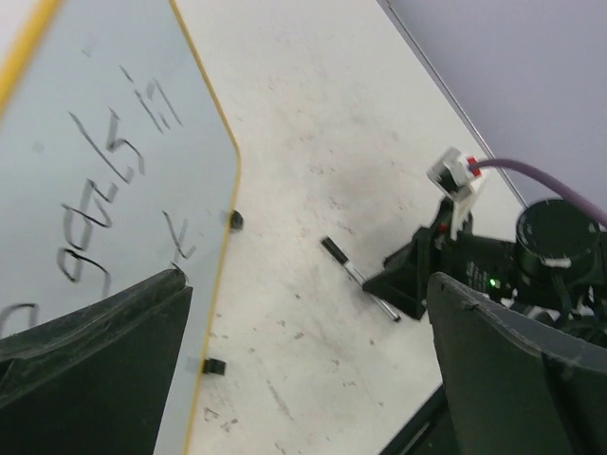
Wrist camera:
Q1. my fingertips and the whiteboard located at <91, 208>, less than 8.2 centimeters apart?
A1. No.

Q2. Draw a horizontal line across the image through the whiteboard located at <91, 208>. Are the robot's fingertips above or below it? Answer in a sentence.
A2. In the image, the robot's fingertips are below the whiteboard located at <91, 208>.

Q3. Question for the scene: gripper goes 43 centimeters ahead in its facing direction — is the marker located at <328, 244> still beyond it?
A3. No.

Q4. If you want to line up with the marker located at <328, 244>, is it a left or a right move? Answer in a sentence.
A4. In the photo, the marker located at <328, 244> is found to the right of the gripper.

